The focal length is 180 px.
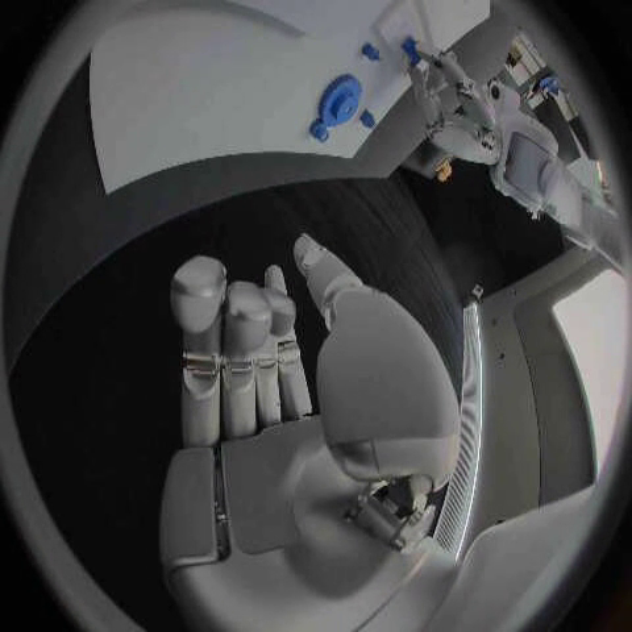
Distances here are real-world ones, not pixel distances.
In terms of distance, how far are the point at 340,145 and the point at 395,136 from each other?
0.728ft

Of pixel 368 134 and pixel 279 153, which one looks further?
pixel 368 134

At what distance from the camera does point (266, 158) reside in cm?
19.6

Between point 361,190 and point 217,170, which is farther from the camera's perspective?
point 361,190

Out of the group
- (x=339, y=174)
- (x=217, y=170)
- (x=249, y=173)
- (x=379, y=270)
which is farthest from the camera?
(x=379, y=270)

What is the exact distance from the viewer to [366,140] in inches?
11.50

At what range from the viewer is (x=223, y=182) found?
0.181 metres

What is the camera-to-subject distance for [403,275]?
1.368 m

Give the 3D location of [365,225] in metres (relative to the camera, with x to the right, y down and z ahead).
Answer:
(0.418, -0.548, 1.258)

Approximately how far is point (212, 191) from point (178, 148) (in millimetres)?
81

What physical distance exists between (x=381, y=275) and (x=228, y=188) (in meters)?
1.196

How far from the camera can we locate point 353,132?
23.7 centimetres

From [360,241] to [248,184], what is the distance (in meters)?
1.094

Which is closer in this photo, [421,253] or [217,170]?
[217,170]

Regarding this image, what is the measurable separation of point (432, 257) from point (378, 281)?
3.909ft

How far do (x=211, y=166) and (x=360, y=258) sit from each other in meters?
1.099

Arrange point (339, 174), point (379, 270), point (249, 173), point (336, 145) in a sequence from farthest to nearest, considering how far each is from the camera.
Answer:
point (379, 270) > point (339, 174) > point (336, 145) > point (249, 173)

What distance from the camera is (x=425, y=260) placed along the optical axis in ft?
5.439

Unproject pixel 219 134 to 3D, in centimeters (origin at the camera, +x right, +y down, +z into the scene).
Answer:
(-8.5, -13.4, 11.9)

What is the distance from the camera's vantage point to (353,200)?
49.52 inches

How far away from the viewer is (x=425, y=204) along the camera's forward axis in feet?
6.313

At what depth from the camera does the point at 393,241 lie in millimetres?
1401

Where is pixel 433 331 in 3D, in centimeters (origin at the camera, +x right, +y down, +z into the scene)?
(118.9, 12.4, 147.1)
